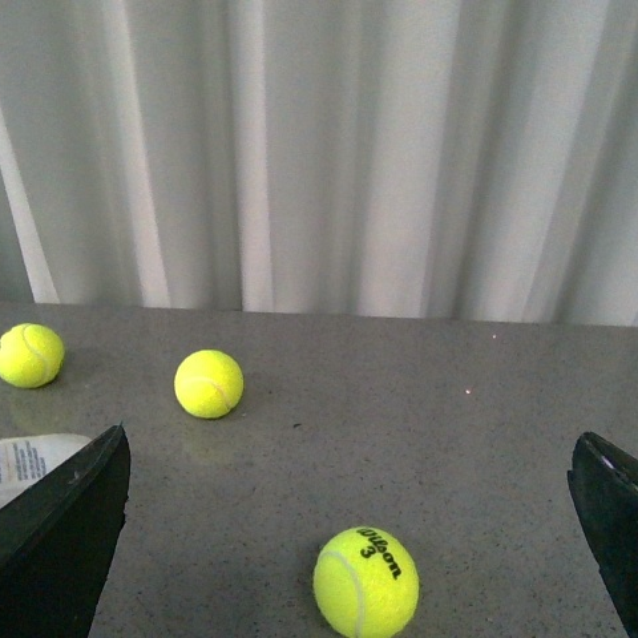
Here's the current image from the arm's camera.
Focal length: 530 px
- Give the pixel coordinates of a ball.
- (364,580)
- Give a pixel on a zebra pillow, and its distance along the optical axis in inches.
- No zebra pillow in view, so I can't say.
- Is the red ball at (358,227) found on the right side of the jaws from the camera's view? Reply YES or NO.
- I don't see the red ball anywhere in the frame.
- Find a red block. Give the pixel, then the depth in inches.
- I can't answer that: there isn't a red block in the photo.
